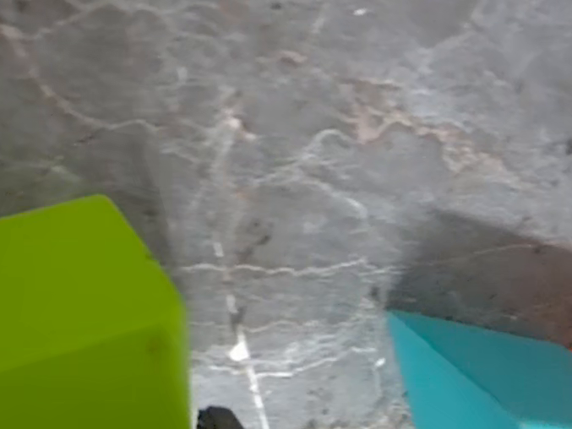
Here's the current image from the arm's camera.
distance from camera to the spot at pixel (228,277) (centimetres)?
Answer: Approx. 10.6 cm
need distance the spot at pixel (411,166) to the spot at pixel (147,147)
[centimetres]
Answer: Approx. 5.3 cm
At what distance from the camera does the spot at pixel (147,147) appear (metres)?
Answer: Approx. 0.087 m
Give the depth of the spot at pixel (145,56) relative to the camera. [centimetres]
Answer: Approx. 8.0 cm
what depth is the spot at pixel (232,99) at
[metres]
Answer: Approx. 0.092 m
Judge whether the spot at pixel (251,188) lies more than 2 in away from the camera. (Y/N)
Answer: Y
